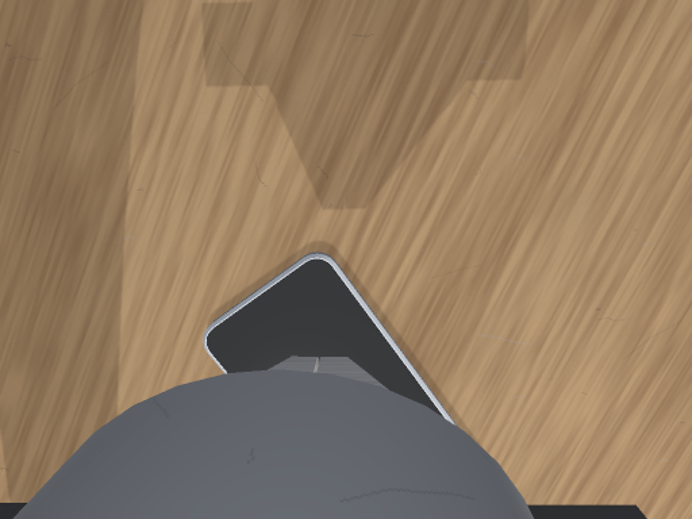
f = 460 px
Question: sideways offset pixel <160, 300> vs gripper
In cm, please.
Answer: left: 8.0

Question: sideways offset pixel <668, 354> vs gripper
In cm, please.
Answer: right: 16.7

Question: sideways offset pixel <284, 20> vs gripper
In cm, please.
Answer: left: 1.8

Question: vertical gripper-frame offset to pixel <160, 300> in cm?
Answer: up: 0.3

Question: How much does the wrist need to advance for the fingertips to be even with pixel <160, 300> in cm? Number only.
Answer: 6.7

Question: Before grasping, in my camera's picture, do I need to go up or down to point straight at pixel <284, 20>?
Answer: up

